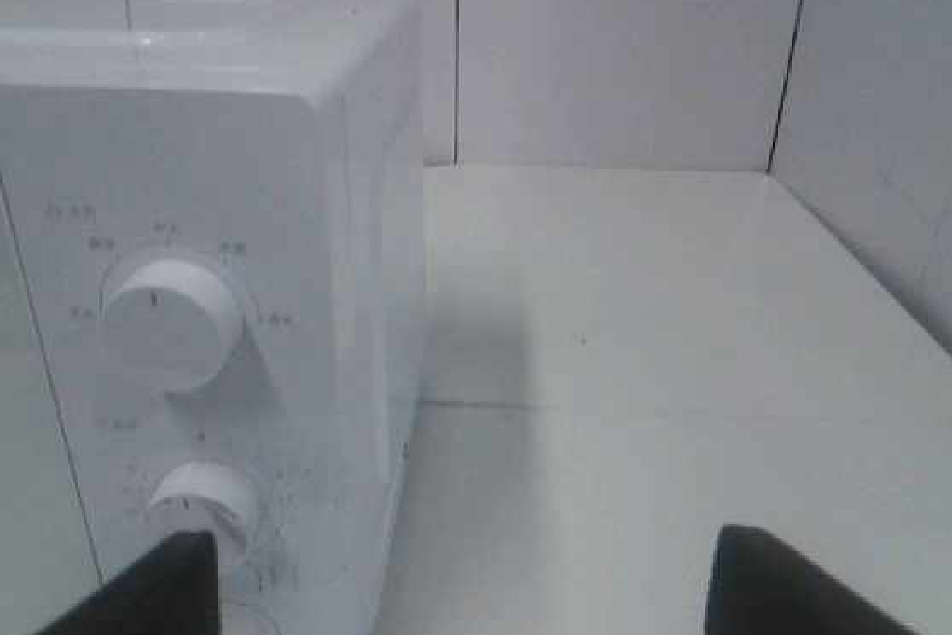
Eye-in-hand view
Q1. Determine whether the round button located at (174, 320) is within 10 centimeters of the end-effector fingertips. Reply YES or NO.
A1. NO

